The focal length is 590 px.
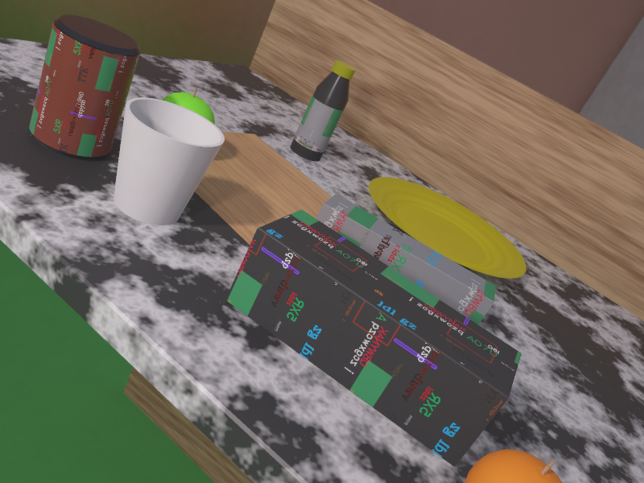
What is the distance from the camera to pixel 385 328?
40.1 cm

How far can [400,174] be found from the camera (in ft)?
3.136

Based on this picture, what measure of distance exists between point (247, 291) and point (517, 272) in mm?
425

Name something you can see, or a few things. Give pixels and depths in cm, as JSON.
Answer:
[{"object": "bottle", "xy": [323, 113], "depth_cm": 78.8}, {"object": "can", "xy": [83, 87], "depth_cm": 50.5}, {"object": "box", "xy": [410, 258], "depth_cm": 59.0}]

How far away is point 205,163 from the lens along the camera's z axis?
0.485 meters

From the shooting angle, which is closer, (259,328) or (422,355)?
(422,355)

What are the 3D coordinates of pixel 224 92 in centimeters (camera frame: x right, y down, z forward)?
(-15.3, -23.4, 91.8)

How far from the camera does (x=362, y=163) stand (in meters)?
0.918

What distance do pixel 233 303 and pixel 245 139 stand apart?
375 millimetres

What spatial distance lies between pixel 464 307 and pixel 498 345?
157 millimetres

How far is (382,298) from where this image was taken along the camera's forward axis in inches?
16.39

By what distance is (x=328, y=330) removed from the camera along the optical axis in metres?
0.421

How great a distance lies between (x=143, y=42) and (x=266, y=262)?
2524 millimetres

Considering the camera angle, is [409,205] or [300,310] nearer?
[300,310]

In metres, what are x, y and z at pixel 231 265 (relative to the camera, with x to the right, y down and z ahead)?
(-0.077, 0.020, 0.501)

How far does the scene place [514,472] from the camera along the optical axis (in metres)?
0.340

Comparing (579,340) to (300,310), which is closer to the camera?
(300,310)

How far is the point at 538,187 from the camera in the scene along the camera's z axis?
36.51 inches
